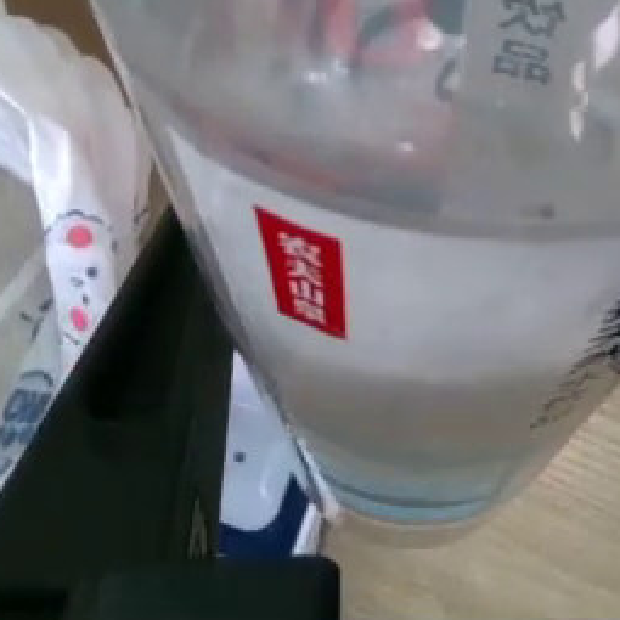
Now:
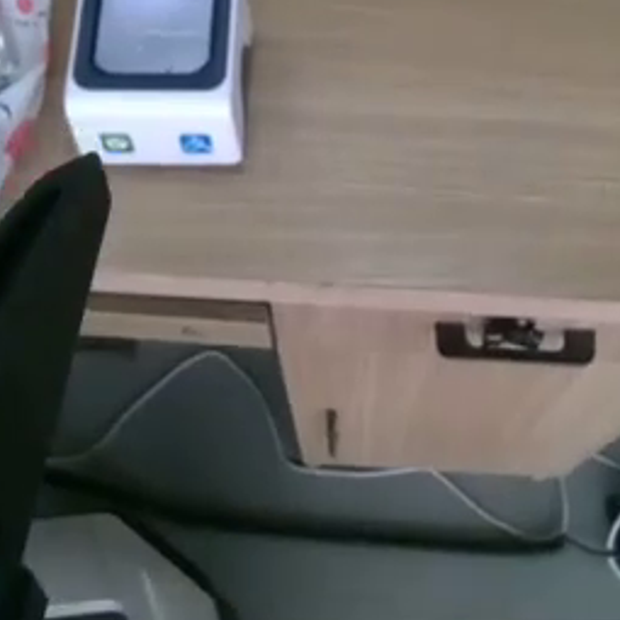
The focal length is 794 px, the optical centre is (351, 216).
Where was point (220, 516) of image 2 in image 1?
out of view
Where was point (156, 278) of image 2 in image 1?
out of view
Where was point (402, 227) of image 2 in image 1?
out of view
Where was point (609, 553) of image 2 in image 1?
out of view
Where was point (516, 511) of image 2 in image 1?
out of view
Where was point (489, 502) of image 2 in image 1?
out of view
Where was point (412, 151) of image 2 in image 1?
out of view
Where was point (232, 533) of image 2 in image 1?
out of view
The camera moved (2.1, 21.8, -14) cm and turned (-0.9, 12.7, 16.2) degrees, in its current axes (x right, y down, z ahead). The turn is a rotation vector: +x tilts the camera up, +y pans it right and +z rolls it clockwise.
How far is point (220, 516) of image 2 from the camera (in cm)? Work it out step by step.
Match in image 1: out of view, so can't triangulate
Estimated depth: about 104.6 cm
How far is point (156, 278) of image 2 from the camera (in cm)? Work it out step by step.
Match in image 1: out of view, so can't triangulate
Estimated depth: about 45.8 cm
